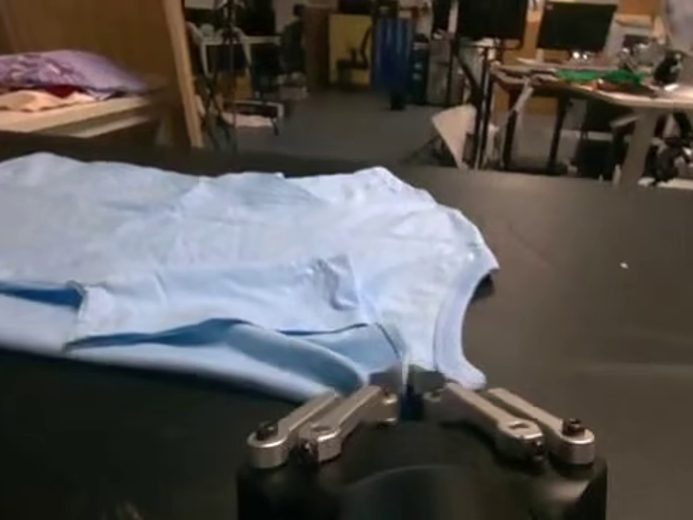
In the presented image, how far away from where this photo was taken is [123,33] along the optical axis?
1470 millimetres

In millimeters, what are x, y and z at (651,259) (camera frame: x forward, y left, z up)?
(381, -265, 1)

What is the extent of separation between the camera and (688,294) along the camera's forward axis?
1.087 ft

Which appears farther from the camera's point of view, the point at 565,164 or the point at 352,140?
the point at 352,140

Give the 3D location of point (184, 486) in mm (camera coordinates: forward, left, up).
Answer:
(202, 69, -97)

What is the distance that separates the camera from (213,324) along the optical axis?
27.8 centimetres

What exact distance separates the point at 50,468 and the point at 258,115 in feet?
16.893

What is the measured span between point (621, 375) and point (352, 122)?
5.012 metres

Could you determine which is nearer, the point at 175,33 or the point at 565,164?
the point at 175,33

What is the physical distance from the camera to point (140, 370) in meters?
0.268

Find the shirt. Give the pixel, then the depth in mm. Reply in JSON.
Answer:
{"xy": [212, 240], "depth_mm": 399}

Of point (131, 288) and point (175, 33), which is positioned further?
point (175, 33)

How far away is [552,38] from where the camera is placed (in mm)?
3318

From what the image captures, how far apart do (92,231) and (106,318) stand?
0.497 ft

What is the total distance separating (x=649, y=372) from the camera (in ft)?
0.842

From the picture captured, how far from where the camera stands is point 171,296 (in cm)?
31.5

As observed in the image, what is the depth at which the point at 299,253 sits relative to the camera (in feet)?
1.222

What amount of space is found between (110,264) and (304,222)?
160 millimetres
